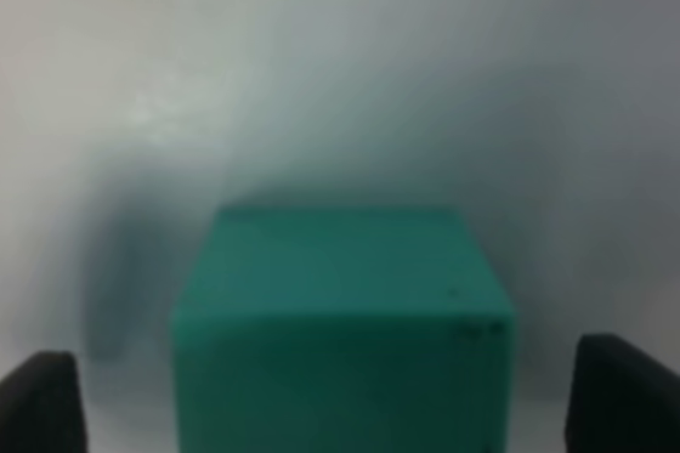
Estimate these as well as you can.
shift to point the gripper at the teal cube at (339, 316):
0.2 centimeters to the right, 2.7 centimeters up
